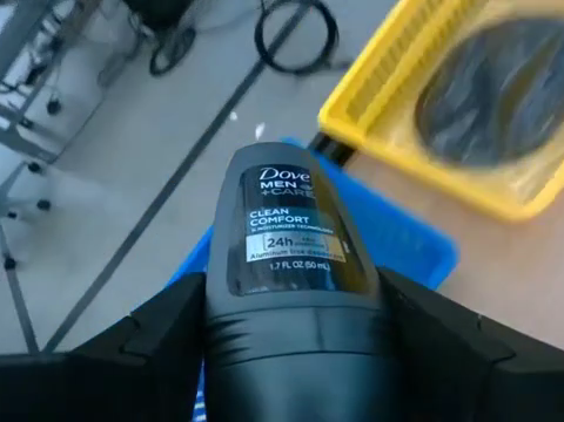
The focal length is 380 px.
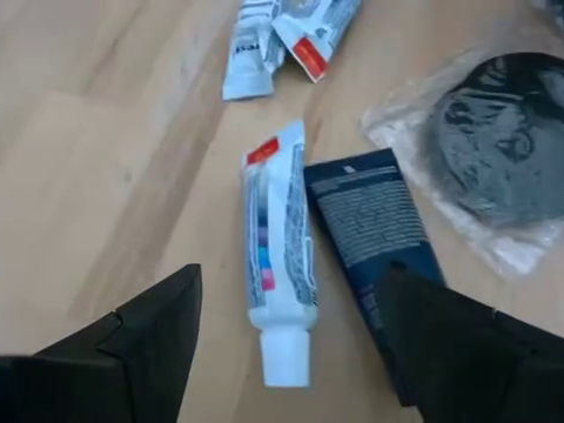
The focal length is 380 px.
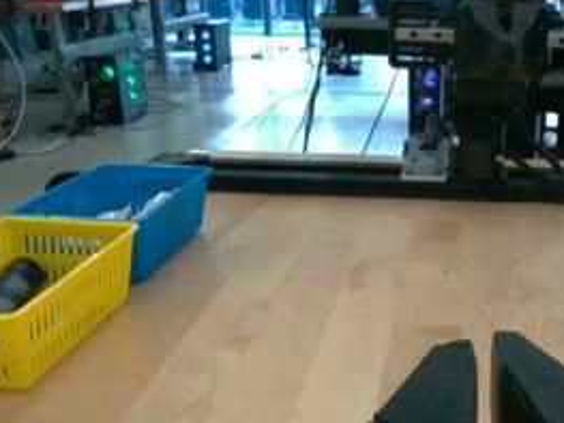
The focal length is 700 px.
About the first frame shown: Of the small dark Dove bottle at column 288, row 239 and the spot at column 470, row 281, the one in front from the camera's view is the small dark Dove bottle at column 288, row 239.
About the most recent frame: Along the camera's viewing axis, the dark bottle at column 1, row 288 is 53cm out.
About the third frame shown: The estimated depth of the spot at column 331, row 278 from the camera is 56cm.
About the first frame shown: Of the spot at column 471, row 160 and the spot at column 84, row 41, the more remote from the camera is the spot at column 84, row 41.
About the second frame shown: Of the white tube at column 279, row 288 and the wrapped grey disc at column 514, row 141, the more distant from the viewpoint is the wrapped grey disc.
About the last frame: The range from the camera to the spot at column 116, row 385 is 44cm.
